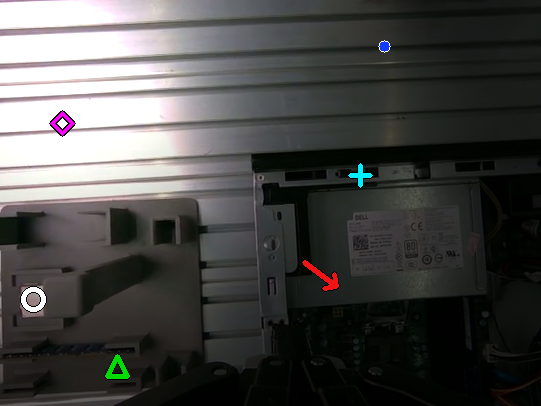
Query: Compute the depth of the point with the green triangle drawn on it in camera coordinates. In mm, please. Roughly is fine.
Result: The camera is 364 mm from the point with the green triangle drawn on it.
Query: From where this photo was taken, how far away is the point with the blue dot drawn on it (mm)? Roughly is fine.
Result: 392 mm, roughly.
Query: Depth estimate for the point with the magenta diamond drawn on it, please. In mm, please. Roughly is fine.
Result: The depth is 380 mm.
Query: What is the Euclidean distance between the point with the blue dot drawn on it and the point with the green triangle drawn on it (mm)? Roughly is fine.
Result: Roughly 475 mm.
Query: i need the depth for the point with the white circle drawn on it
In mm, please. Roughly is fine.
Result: It's about 352 mm away.
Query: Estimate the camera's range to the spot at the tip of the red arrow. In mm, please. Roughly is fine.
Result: I'd estimate 222 mm.
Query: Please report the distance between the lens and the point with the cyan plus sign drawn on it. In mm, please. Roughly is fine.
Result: It's roughly 215 mm from the lens.
